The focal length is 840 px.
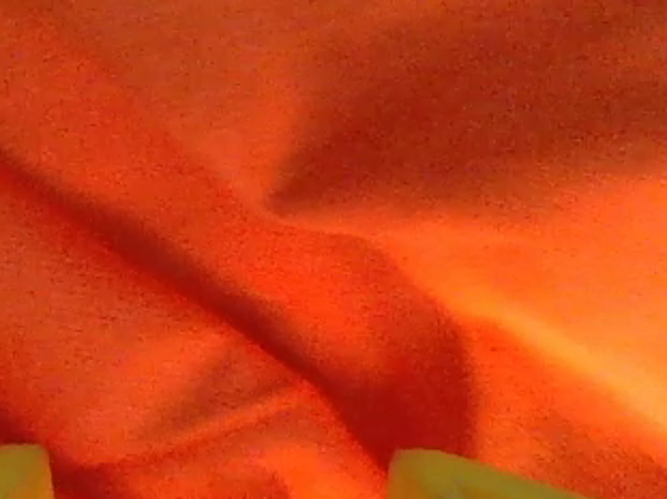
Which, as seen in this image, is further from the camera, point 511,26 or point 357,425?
point 357,425

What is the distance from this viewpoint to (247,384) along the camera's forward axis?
0.16 metres

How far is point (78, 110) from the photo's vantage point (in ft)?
0.49

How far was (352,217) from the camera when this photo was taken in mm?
154

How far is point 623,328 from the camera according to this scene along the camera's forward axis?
154 mm

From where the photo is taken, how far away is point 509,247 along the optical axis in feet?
0.50

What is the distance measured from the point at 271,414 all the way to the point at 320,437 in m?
0.01

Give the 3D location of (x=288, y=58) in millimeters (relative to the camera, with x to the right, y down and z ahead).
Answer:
(-8, -35, 151)

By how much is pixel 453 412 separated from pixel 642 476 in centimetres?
3.6

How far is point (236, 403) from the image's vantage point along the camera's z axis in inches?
6.29

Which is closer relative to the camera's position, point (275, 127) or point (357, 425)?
point (275, 127)

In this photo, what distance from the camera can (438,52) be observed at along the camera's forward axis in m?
0.15

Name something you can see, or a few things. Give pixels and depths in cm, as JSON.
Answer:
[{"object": "t-shirt", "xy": [228, 103], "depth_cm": 15.3}]

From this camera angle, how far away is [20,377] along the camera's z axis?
0.15 metres

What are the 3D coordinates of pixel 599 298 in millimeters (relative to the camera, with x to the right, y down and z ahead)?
(45, 8, 153)

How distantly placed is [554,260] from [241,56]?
6.6 centimetres

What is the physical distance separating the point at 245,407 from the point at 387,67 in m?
0.07
